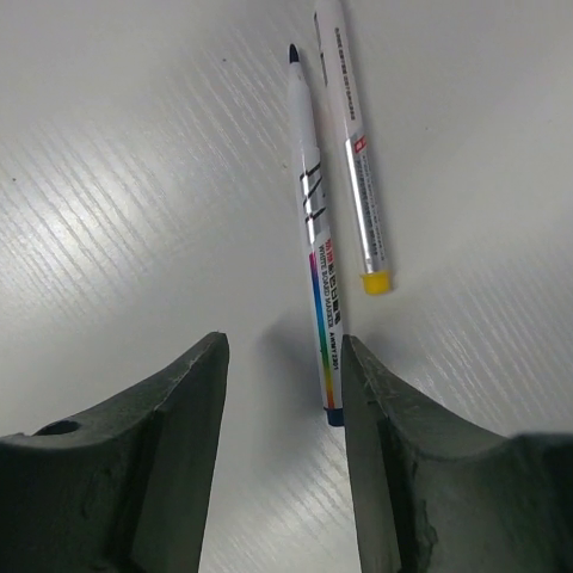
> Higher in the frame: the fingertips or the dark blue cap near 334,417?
the fingertips
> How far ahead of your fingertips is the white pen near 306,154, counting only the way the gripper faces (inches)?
2
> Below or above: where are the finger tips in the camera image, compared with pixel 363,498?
above
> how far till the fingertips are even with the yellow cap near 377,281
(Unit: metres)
0.03
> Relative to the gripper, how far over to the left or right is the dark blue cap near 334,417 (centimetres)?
right by 1
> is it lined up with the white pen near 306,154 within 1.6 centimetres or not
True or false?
false
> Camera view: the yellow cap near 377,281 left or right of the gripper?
right
